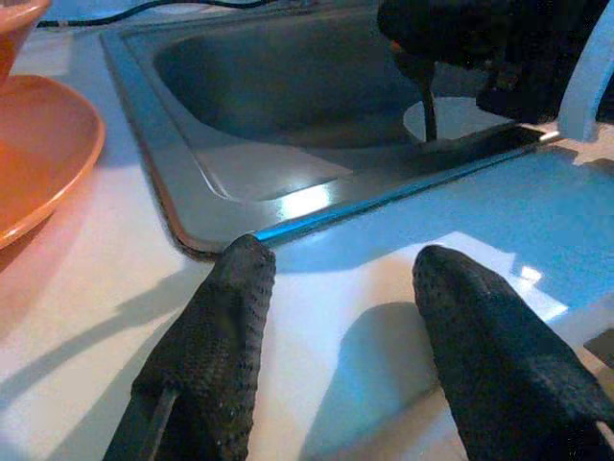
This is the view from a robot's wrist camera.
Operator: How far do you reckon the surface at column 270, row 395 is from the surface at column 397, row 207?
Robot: 3.4 in
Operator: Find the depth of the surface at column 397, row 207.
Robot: 5.9 in
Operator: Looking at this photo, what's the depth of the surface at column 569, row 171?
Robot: 6.6 in
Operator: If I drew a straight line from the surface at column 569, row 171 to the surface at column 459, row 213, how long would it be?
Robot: 2.5 in
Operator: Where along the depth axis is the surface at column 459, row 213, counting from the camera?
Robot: 5.7 in
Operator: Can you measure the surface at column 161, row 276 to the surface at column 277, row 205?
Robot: 1.9 in
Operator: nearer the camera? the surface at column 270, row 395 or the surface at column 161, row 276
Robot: the surface at column 270, row 395
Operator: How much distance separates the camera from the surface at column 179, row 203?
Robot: 5.8 in
